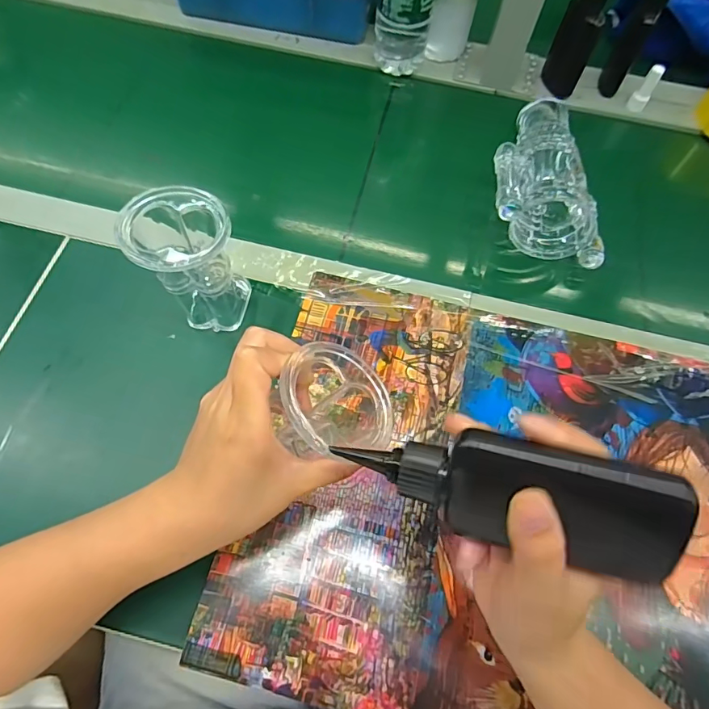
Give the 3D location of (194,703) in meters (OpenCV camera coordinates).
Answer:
(-0.143, 0.311, 0.413)

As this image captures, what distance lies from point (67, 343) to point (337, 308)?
23.8 centimetres

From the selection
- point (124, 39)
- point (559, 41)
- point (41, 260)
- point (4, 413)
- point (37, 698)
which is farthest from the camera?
point (124, 39)

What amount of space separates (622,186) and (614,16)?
0.714ft

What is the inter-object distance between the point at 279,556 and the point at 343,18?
0.604m

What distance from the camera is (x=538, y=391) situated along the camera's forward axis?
1.332ft

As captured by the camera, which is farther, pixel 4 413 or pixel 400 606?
pixel 4 413

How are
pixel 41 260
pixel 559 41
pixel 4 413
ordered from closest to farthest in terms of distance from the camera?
1. pixel 4 413
2. pixel 41 260
3. pixel 559 41

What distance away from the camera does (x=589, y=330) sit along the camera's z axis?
42.9 cm

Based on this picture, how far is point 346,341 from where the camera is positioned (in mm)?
418

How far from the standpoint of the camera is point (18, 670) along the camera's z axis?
0.268 metres

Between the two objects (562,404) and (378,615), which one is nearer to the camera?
(378,615)

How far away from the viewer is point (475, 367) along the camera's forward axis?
41.1 centimetres

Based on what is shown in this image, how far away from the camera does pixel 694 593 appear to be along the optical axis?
34.2 cm

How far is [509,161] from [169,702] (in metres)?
0.588

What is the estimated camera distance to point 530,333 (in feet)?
1.403

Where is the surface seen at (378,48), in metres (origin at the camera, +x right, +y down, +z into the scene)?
(0.029, -0.376, 0.570)

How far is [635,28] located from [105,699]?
888 millimetres

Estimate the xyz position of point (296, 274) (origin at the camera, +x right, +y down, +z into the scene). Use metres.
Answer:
(-0.055, -0.077, 0.443)

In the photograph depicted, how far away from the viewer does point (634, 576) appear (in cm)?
19.4

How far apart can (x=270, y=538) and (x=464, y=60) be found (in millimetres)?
606

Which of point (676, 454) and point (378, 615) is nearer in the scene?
point (378, 615)

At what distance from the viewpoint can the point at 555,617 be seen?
0.200m
